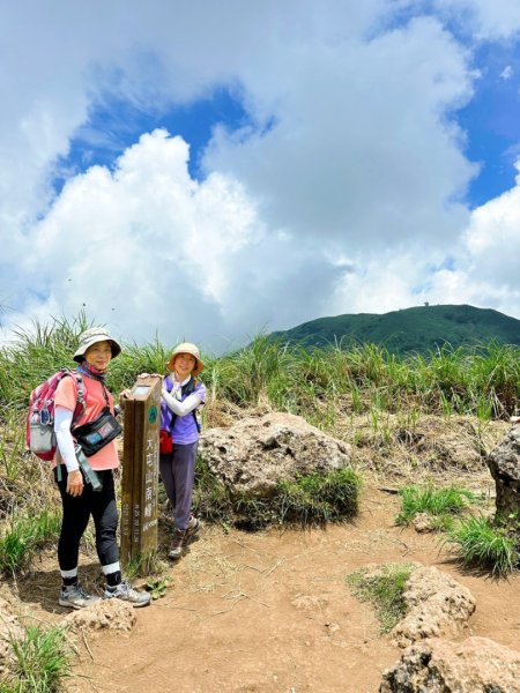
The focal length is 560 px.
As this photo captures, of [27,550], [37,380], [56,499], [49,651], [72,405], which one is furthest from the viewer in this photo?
[37,380]

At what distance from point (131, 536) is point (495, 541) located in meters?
2.86

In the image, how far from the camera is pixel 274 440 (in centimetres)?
570

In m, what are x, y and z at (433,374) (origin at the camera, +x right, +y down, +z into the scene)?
(2.74, 0.45, 8.79)

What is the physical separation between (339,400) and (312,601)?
469 cm

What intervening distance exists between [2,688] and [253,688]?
4.22 feet

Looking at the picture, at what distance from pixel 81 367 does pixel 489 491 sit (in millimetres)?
4621

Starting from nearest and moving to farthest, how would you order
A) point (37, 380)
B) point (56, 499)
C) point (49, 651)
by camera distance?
point (49, 651) < point (56, 499) < point (37, 380)

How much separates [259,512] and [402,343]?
5719 mm

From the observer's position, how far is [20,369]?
26.1ft

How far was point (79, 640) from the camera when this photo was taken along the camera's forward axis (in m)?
3.57

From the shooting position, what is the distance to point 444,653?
2438 millimetres

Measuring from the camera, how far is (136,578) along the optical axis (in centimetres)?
460

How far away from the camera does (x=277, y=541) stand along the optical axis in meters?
5.31

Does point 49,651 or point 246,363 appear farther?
point 246,363

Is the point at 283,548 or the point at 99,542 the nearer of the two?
the point at 99,542

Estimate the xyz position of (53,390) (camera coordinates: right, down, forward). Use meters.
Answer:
(-1.46, 0.31, 3.95)

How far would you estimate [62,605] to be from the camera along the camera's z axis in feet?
13.7

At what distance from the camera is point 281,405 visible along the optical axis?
8.00m

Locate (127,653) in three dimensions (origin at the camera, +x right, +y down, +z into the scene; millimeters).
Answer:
(-832, 1928, 3510)

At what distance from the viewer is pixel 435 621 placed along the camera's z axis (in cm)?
342

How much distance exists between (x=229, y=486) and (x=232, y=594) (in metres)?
1.25
